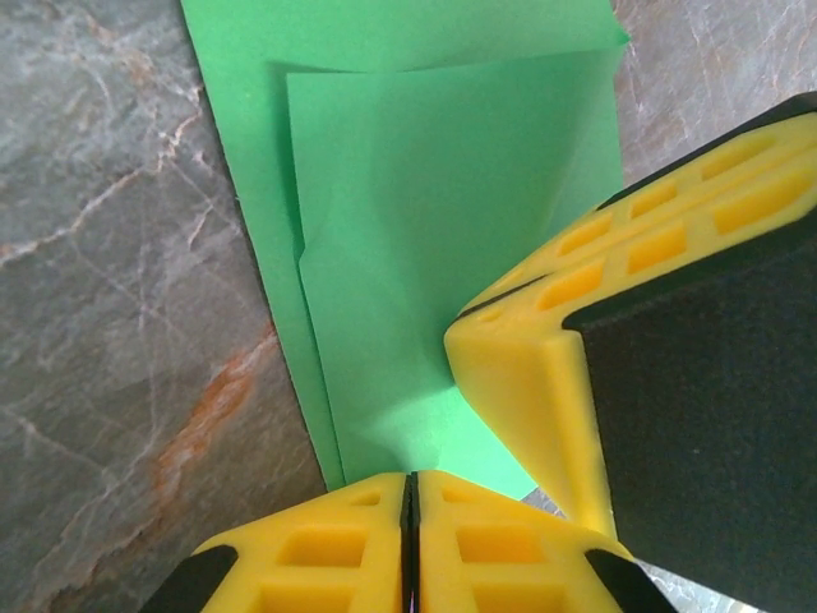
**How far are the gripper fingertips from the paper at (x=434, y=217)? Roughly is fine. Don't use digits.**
Two inches.

